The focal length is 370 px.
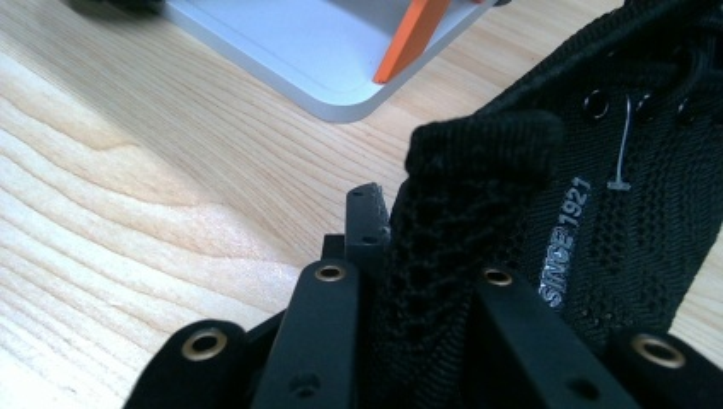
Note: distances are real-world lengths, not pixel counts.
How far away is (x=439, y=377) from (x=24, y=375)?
137 millimetres

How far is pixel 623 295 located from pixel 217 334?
124 millimetres

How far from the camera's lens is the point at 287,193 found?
0.166 meters

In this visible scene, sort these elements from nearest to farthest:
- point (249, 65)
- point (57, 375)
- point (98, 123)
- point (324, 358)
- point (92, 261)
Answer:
point (324, 358) < point (57, 375) < point (92, 261) < point (98, 123) < point (249, 65)

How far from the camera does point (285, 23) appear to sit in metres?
0.213

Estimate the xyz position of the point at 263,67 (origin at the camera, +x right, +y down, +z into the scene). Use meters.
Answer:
(-0.051, -0.072, 0.194)

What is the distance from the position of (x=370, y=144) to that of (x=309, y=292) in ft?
0.411

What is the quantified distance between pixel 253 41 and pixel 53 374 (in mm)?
171

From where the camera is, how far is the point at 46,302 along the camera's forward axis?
13.3 cm

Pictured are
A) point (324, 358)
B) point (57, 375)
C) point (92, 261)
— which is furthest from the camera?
point (92, 261)

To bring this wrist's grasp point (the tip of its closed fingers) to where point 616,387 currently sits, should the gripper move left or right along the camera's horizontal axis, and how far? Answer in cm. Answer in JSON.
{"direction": "right", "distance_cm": 2.5}

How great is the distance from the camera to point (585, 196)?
127 millimetres

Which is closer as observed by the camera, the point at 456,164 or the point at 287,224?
the point at 456,164

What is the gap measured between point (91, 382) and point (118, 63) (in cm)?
16.0

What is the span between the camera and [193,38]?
0.213 metres

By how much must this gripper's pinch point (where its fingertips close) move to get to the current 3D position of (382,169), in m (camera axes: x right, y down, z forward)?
(0.002, -0.023, 0.066)

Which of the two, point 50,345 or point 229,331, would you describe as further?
point 50,345

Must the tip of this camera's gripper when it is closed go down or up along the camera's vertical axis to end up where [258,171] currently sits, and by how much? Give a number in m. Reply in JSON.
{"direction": "up", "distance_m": 0.022}

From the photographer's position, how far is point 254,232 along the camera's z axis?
0.509ft

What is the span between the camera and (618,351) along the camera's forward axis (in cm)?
5.7

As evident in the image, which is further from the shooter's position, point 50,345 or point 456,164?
point 50,345

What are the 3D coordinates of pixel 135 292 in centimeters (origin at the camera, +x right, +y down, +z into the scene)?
(-8.4, 3.3, 13.8)

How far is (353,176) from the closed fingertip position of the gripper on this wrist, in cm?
6.7

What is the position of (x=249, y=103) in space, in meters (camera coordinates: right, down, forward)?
(-0.058, -0.052, 0.192)

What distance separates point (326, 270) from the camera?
7.9cm

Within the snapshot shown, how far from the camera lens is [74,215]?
15.1 cm

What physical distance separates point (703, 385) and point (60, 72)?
0.263 m
